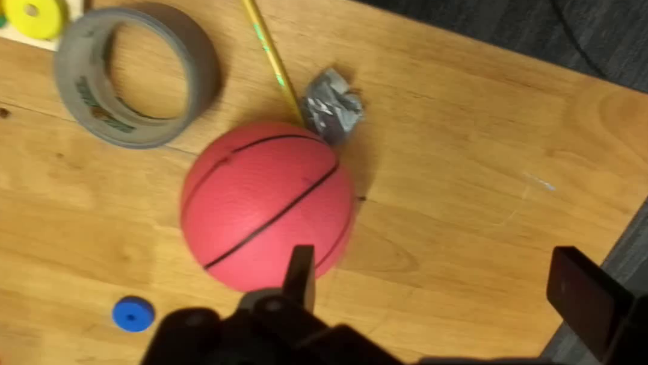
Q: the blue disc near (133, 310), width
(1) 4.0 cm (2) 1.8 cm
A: (1)
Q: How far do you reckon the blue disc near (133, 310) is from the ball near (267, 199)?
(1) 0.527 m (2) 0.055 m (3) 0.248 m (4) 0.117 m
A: (3)
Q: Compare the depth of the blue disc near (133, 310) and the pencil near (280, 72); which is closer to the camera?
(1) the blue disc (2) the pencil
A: (2)
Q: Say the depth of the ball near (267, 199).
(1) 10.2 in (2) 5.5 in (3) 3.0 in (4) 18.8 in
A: (1)
